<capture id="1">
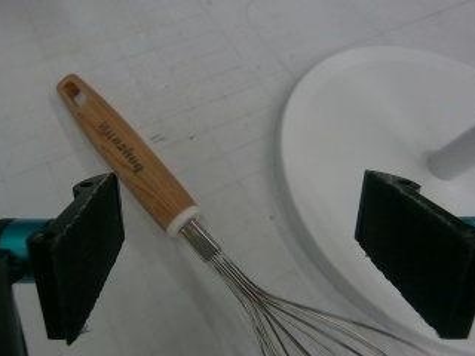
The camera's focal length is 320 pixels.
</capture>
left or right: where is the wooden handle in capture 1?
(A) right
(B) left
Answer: B
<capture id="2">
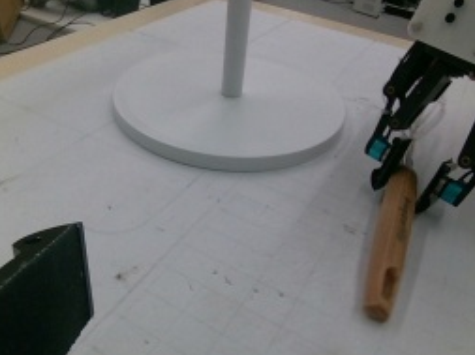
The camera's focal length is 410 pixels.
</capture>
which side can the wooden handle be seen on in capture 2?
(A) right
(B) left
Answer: A
